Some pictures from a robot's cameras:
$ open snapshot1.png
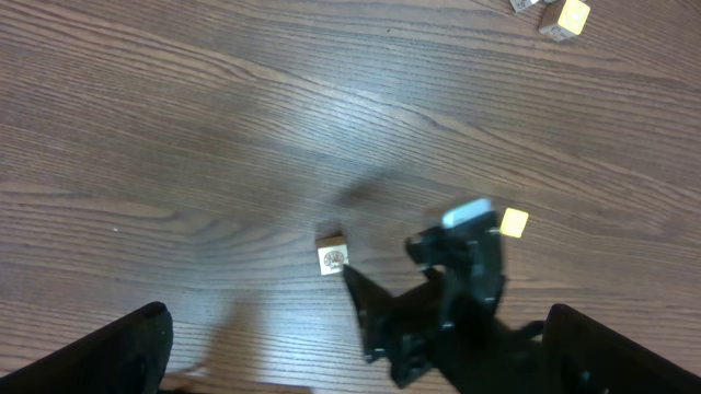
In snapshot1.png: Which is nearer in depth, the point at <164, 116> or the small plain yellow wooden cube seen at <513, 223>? the point at <164, 116>
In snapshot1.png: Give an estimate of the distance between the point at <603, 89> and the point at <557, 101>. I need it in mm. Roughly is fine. 64 mm
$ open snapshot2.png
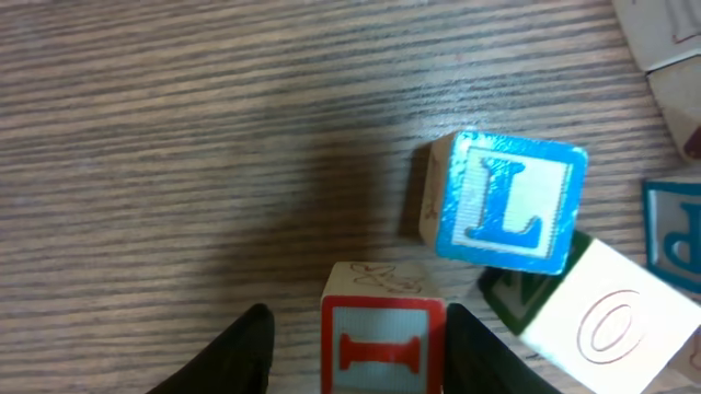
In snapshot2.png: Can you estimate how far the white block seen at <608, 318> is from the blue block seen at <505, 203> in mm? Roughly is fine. 35 mm
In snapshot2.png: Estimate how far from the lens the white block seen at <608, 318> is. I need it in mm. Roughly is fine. 80 mm
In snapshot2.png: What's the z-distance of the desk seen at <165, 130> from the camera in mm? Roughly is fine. 116 mm
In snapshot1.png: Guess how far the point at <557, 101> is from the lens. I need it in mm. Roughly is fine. 414 mm
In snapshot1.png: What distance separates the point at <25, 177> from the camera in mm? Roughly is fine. 328 mm
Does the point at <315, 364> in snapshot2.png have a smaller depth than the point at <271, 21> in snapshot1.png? yes
